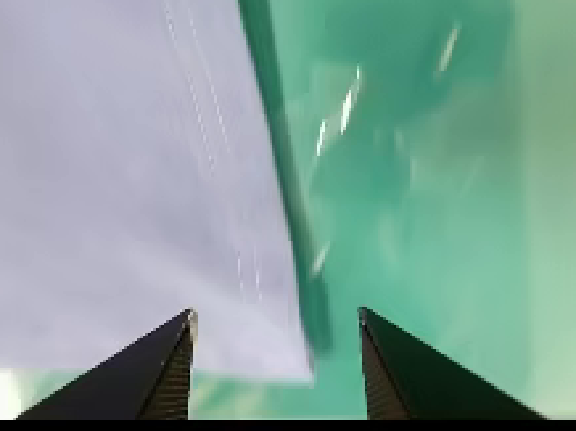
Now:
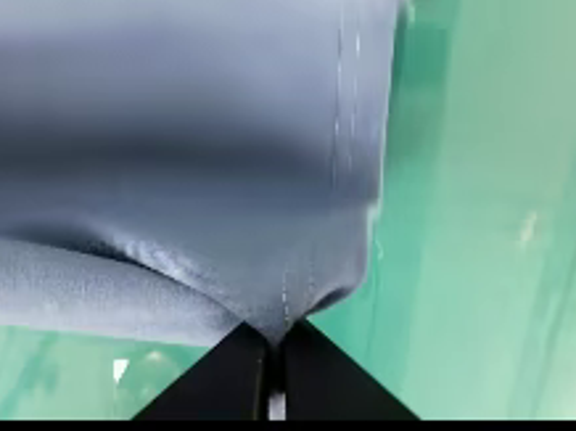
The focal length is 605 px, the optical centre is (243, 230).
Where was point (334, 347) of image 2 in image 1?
on the gripper
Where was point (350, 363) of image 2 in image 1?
on the gripper
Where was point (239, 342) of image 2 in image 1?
on the gripper
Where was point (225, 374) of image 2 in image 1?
on the gripper
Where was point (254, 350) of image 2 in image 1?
on the gripper
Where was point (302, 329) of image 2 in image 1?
on the gripper
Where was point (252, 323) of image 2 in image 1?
on the gripper
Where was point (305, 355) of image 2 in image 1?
on the gripper
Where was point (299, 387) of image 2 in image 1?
on the gripper
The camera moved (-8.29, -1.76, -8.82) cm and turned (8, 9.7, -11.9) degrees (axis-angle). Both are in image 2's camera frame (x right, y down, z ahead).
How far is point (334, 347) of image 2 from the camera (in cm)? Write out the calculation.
Same point in image 1: it moves with the camera, so can't triangulate
Estimated depth ≈ 13.8 cm
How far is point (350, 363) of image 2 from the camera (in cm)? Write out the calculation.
Same point in image 1: it moves with the camera, so can't triangulate
Estimated depth ≈ 12.9 cm
